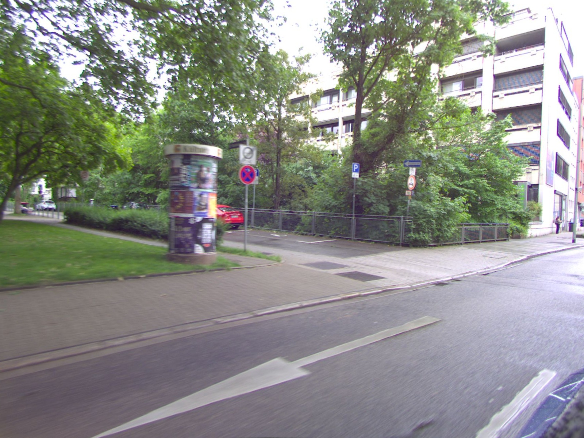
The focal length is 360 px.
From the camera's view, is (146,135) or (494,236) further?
(146,135)

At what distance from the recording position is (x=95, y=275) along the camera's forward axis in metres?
6.59

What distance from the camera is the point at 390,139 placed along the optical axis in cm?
1751

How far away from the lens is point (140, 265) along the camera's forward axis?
7617 millimetres

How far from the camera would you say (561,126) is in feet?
118

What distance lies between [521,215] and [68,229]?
2796 centimetres

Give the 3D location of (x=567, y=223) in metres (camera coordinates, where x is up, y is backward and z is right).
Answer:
(-0.43, -42.19, 30.42)

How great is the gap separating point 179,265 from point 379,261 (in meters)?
6.06

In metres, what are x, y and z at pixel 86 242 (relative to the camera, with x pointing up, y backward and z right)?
(-0.72, -10.92, -6.40)

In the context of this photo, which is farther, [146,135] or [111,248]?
[146,135]

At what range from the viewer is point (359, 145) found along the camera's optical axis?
18.4m

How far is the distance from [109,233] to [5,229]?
4.50 m

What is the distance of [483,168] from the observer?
68.7 ft

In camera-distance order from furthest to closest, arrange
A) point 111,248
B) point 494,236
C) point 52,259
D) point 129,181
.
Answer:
point 129,181 → point 494,236 → point 111,248 → point 52,259

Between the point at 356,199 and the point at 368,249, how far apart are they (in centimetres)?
517

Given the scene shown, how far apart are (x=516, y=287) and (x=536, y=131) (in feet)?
94.6

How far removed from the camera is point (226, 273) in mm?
7968

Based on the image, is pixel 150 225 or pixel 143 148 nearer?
pixel 150 225

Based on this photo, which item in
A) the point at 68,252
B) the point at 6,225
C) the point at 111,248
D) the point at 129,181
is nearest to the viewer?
the point at 68,252

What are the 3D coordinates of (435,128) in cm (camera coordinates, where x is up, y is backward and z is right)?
(568, -2410, 930)

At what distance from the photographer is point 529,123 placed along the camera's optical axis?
31630 mm

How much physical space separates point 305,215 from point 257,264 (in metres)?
10.5

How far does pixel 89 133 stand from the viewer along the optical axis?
21.6 metres
